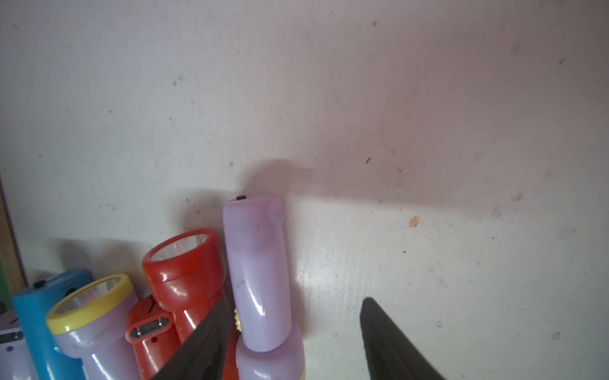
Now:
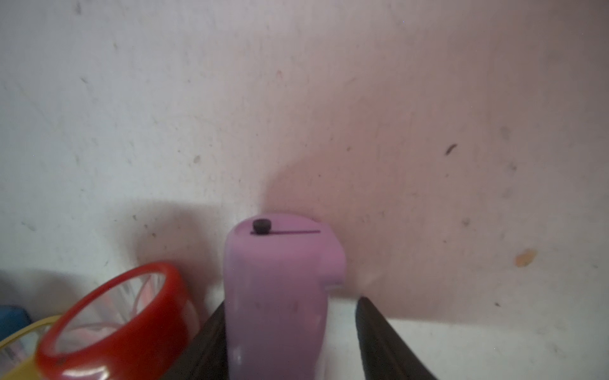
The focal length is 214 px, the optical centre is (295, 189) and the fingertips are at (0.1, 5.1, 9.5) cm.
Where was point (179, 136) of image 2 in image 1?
[222, 150]
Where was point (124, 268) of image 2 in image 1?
[175, 234]
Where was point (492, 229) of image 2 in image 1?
[395, 204]
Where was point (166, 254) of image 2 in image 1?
[204, 224]
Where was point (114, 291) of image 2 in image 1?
[179, 242]
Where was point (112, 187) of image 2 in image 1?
[175, 180]
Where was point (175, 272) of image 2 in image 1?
[213, 232]
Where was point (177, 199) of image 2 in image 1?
[216, 188]
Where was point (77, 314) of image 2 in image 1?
[160, 249]
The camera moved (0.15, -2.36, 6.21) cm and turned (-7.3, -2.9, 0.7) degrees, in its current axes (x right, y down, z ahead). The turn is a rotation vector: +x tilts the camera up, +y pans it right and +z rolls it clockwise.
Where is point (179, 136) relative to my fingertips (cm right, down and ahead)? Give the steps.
Match in image 1: (222, 150)
Lens distortion: small
Without the rotation = (222, 150) rotated by (7.3, 2.9, -0.7) degrees = (231, 123)
Shift in x = 231 - 179 = 52 px
Pixels from centre = 231 - 295 = -64 px
Depth = (focal length × move right - pixels from centre × move ahead) / shift = (214 × 0.15 - (-64) × 6.21) / 52 = (32.1 - (-397.44)) / 52 = 429.54 / 52 = 8.3 cm
Right of the camera = (x - centre x) × depth / focal length = (179 - 295) × 8.3 / 214 = -4.5 cm
Down from the camera = (y - centre y) × depth / focal length = (136 - 189) × 8.3 / 214 = -2.1 cm
From the fingertips = (right, down, depth) - fingertips = (-4.5, -2.1, 8.3) - (0.1, 5.1, 9.5) = (-4.6, -7.2, -1.2) cm
Between the fingers? no
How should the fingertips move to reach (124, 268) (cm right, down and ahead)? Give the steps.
Match in image 1: (175, 234)
Lens distortion: small
Without the rotation = (175, 234) rotated by (7.3, 2.9, -0.7) degrees = (191, 207)
Shift in x = 191 - 124 = 67 px
Pixels from centre = 191 - 295 = -104 px
Depth = (focal length × move right - pixels from centre × move ahead) / shift = (214 × 0.15 - (-104) × 6.21) / 67 = (32.1 - (-645.84)) / 67 = 677.94 / 67 = 10.1 cm
Right of the camera ≈ -8.1 cm
Down from the camera ≈ 3.5 cm
From the fingertips = (right, down, depth) - fingertips = (-8.1, 3.5, 10.1) - (0.1, 5.1, 9.5) = (-8.2, -1.6, 0.6) cm
Between the fingers? no
